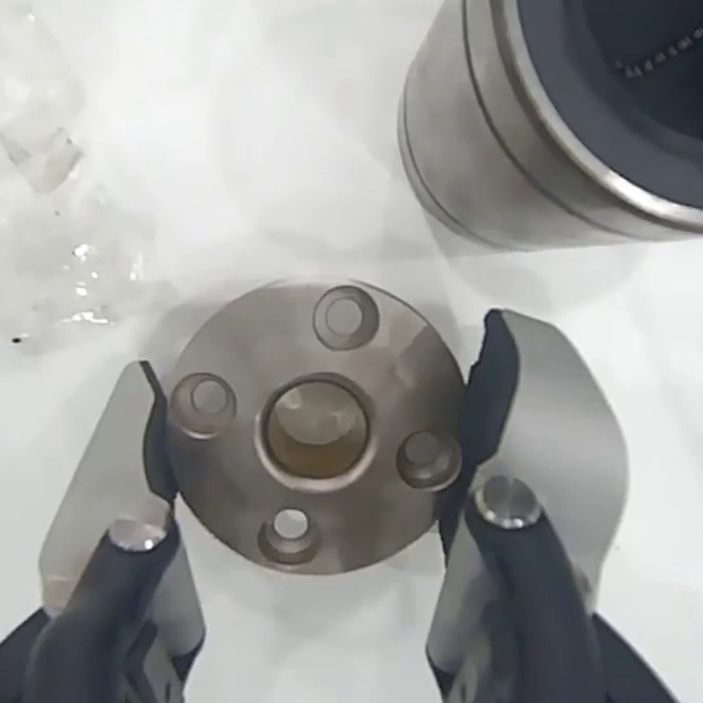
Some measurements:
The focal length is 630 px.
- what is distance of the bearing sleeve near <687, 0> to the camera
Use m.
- Around 0.09 m
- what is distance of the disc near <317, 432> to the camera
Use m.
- Around 0.11 m
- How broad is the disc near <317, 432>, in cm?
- Around 5 cm
